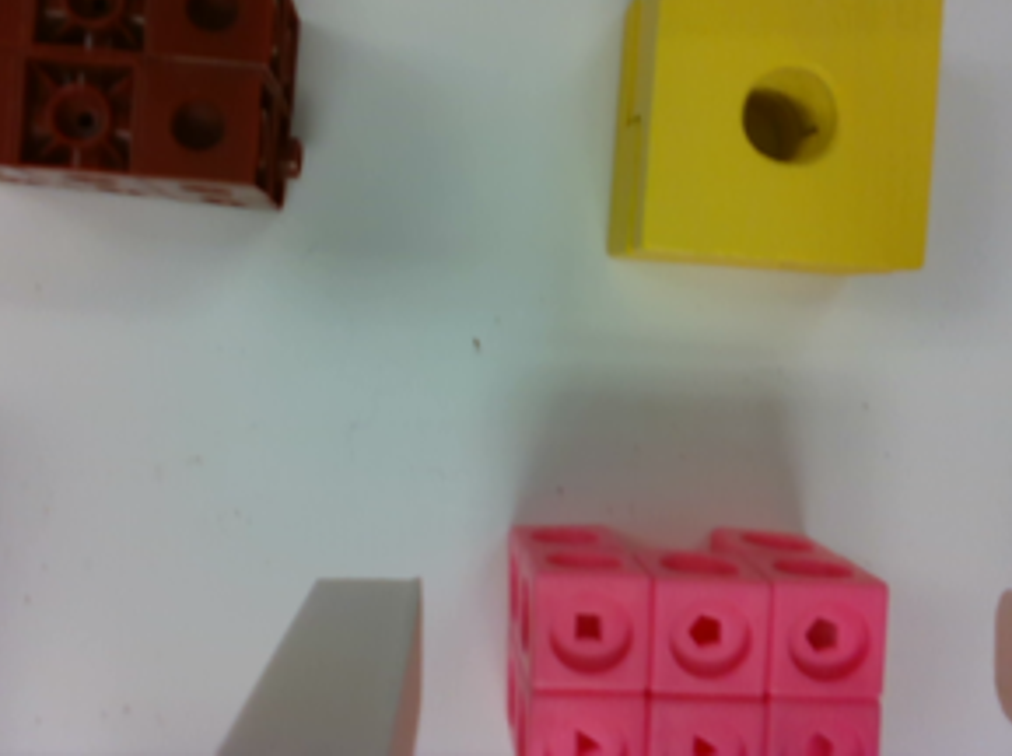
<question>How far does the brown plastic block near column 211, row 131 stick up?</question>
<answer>3.8 cm</answer>
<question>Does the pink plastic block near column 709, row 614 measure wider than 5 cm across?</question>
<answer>nope</answer>
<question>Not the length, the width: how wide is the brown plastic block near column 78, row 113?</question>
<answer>1.6 cm</answer>
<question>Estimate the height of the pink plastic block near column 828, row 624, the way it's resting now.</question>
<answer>4.0 cm</answer>
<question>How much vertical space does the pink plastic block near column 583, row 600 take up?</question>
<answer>4.0 cm</answer>
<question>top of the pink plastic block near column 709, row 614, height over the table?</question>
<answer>4.0 cm</answer>
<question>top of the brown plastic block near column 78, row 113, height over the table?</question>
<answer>3.6 cm</answer>
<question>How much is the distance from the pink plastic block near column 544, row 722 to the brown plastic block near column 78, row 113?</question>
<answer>12.5 cm</answer>
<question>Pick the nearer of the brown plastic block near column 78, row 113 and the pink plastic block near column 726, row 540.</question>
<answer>the brown plastic block</answer>
